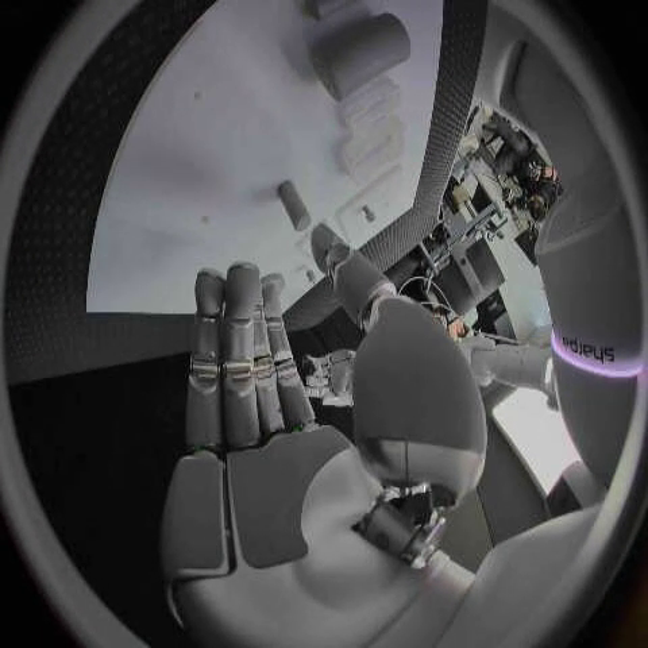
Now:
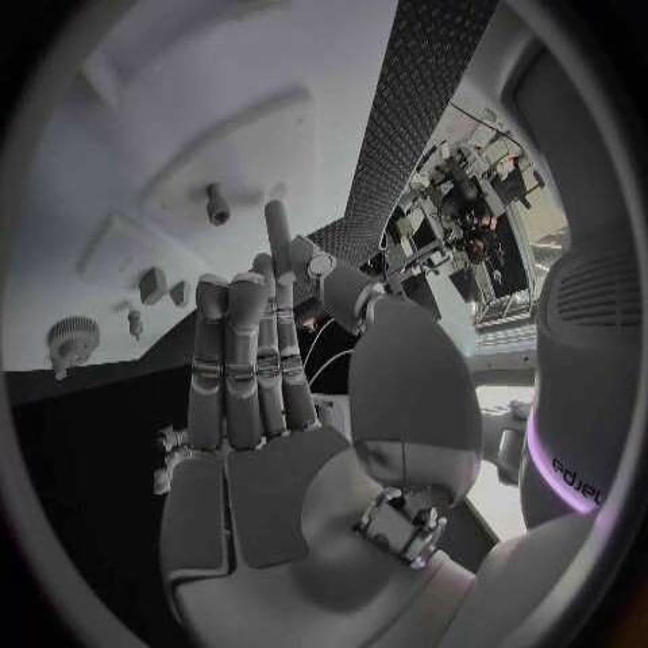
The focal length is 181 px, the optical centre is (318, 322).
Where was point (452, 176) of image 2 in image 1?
[500, 131]
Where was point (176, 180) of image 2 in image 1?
[351, 202]
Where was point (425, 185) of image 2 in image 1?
[476, 147]
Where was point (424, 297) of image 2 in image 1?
[488, 263]
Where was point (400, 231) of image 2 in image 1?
[457, 200]
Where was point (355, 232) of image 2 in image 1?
[420, 210]
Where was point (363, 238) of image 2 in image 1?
[426, 213]
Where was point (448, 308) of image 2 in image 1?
[514, 273]
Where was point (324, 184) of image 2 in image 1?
[403, 192]
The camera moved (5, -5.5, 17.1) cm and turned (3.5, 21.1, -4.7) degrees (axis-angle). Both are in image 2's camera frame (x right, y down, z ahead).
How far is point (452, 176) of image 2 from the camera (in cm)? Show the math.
Same point in image 1: (500, 131)
Lens distortion: too large to triangulate
Depth ≈ 155.1 cm
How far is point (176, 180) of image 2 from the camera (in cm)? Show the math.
Same point in image 1: (351, 202)
Lens distortion: too large to triangulate
Depth ≈ 7.3 cm
